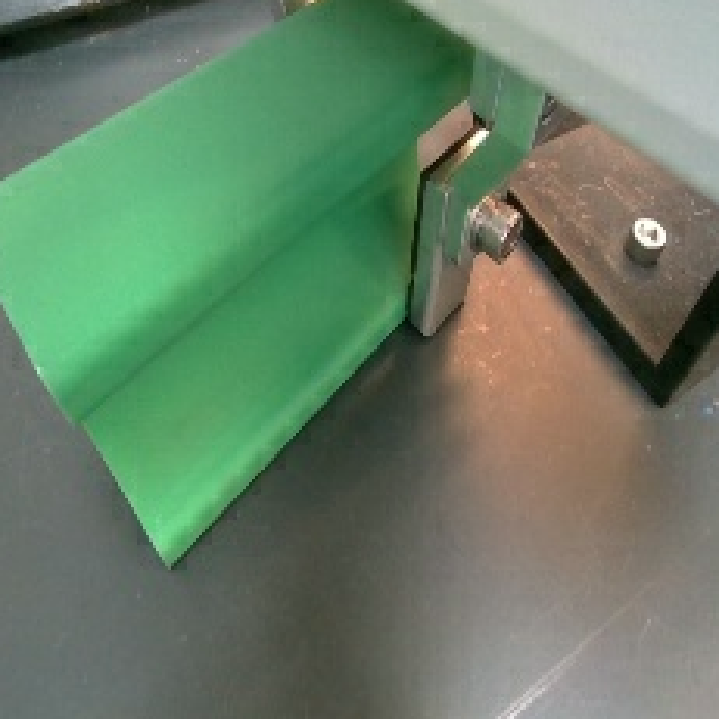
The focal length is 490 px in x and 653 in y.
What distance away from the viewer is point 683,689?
0.10 m

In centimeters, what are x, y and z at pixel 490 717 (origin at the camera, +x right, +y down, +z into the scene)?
(2.6, 5.4, 9.8)

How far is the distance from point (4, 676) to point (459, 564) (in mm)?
97

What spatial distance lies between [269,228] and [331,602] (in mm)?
62

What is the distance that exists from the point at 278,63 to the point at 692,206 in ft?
0.45

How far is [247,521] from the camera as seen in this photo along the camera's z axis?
11.5cm

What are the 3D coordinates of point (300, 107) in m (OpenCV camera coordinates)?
(-0.012, -0.037, 0.095)

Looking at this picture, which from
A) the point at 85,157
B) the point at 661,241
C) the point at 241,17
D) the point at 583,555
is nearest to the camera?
the point at 85,157

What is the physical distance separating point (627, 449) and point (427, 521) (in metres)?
0.06

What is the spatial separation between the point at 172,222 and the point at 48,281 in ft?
0.07

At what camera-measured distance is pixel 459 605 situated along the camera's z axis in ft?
0.35

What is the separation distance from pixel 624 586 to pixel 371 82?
99 mm

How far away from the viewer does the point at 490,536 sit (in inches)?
4.51

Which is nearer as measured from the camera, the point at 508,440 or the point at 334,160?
the point at 334,160

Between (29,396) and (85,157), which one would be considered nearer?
(85,157)

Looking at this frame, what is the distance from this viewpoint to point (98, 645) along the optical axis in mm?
101

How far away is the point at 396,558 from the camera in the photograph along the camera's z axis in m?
0.11

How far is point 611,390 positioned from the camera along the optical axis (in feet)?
0.44

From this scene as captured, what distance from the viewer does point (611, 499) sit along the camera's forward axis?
119mm

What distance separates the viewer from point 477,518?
117mm

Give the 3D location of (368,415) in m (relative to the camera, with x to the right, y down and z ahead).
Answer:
(0.002, 0.011, 0.129)

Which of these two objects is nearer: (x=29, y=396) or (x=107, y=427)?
(x=107, y=427)

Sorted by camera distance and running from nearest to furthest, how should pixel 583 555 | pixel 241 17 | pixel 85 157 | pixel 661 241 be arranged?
pixel 85 157 < pixel 583 555 < pixel 661 241 < pixel 241 17
